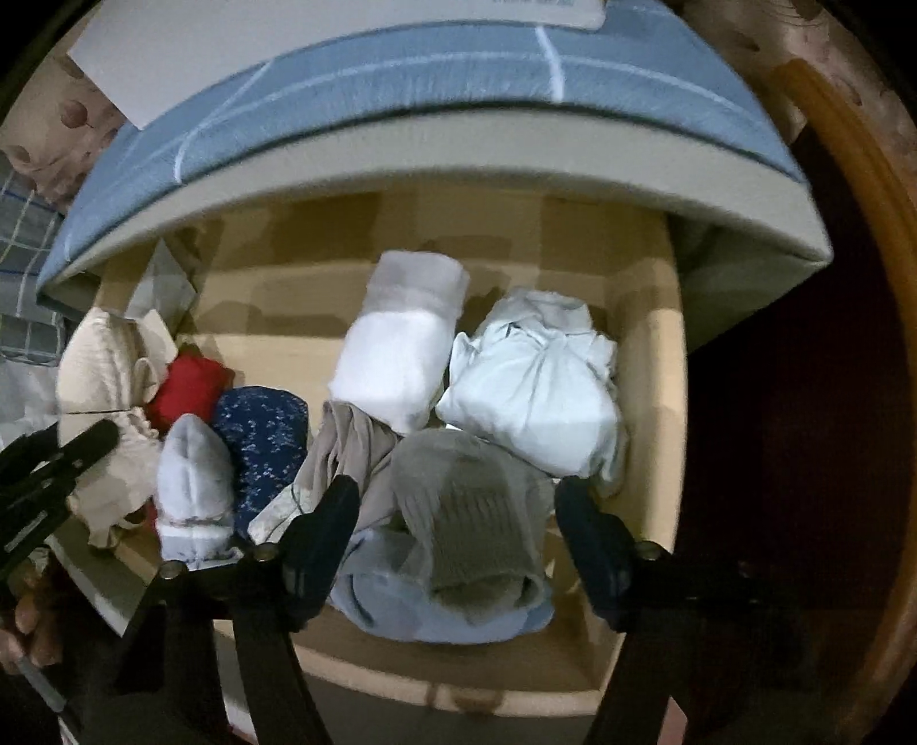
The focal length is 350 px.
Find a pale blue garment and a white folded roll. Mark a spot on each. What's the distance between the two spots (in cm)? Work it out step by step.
Pale blue garment: pixel (539, 377), depth ≈ 19.9 cm
White folded roll: pixel (400, 349), depth ≈ 20.9 cm
Difference in the image plane ≈ 8.2 cm
Depth difference = 20.9 - 19.9 = 1.0 cm
Straight-line distance = √(difference in the image plane² + depth difference²) = √(8.2² + 1.0²) = 8.3 cm
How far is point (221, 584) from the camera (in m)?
0.061
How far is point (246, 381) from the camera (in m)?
0.279
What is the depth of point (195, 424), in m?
0.204
